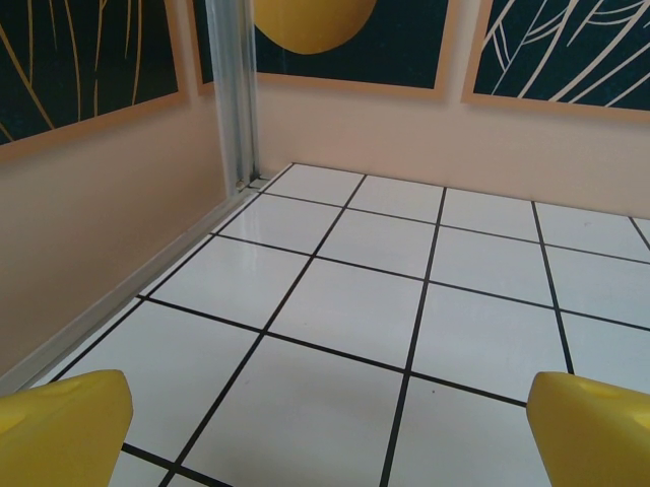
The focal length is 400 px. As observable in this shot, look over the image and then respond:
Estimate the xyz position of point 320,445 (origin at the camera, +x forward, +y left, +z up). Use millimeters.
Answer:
(210, 1, -105)

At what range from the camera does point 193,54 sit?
17.05 inches

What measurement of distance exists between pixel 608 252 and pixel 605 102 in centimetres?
15.1

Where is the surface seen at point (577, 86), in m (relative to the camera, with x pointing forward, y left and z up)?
(0.398, -0.255, 0.159)

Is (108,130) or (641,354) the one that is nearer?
(641,354)

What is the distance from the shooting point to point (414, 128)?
1.543 ft

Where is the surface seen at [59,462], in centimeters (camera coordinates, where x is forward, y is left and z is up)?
(7.1, 4.7, -3.9)

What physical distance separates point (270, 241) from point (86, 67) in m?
0.204

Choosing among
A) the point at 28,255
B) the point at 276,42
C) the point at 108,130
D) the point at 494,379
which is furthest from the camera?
the point at 276,42

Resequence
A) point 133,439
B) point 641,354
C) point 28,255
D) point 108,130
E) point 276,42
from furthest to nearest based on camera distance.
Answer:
point 276,42 → point 108,130 → point 28,255 → point 641,354 → point 133,439

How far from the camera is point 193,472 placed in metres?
0.196

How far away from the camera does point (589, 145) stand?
42.0 centimetres

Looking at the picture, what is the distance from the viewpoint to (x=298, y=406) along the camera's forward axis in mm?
230

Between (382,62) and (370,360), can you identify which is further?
(382,62)

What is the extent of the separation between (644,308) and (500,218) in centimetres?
15.4

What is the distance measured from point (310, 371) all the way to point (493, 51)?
36.7 cm

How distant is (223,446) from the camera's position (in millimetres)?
207

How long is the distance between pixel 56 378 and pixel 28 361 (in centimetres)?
3.6

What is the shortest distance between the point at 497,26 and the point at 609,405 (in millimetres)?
423

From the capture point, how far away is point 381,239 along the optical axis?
0.384 m

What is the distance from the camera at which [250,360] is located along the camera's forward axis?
0.842ft

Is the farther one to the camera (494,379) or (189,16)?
(189,16)

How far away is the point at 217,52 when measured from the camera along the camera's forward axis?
0.461 metres
